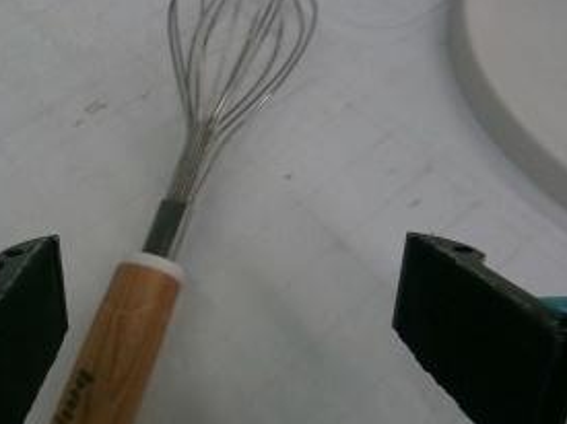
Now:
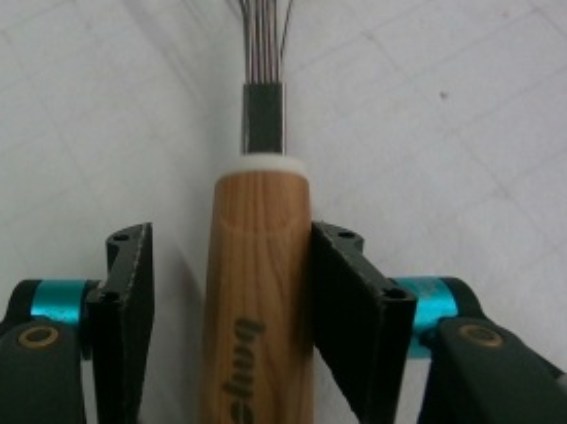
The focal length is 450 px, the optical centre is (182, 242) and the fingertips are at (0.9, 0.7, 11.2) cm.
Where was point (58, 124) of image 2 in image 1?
out of view
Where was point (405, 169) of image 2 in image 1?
[263, 238]
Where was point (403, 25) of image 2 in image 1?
[252, 129]
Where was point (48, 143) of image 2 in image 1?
out of view
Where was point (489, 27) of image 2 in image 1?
[316, 123]
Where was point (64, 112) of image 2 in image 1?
out of view
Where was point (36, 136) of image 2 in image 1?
out of view
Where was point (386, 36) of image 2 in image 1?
[240, 138]
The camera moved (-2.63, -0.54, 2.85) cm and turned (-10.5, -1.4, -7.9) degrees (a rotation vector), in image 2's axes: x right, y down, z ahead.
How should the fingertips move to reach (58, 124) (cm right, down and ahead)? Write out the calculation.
Same point in image 1: out of view, so can't triangulate
Depth ≈ 12.5 cm
Right of the camera = (x − centre x) × depth ÷ focal length = (58 − 182) × 12.5 ÷ 450 = -3.4 cm
Down from the camera = (y − centre y) × depth ÷ focal length = (124 − 242) × 12.5 ÷ 450 = -3.3 cm
Offset = (right, down, depth) − fingertips = (-3.4, -3.3, 12.5) − (0.9, 0.7, 11.2) = (-4.3, -4.0, 1.3) cm
Between the fingers? no
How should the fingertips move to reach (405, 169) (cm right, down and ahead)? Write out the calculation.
Same point in image 1: (263, 238)
Lens distortion: small
Without the rotation = (263, 238) rotated by (10.5, 1.4, 7.9) degrees = (281, 167)
Disparity in x = 281 − 405 = -124 px
Pixels from centre = 281 − 182 = 99 px
Depth = (focal length × move right − pixels from centre × move ahead) ÷ disparity = (450 × (-2.63) − 99 × 2.85) ÷ (-124) = (-1183.5 − 282.15) ÷ (-124) = -1465.65 ÷ (-124) = 11.8 cm
Right of the camera = (x − centre x) × depth ÷ focal length = (405 − 182) × 11.8 ÷ 450 = 5.8 cm
Down from the camera = (y − centre y) × depth ÷ focal length = (169 − 242) × 11.8 ÷ 450 = -1.9 cm
Offset = (right, down, depth) − fingertips = (5.8, -1.9, 11.8) − (0.9, 0.7, 11.2) = (4.9, -2.6, 0.6) cm
Between the fingers? no
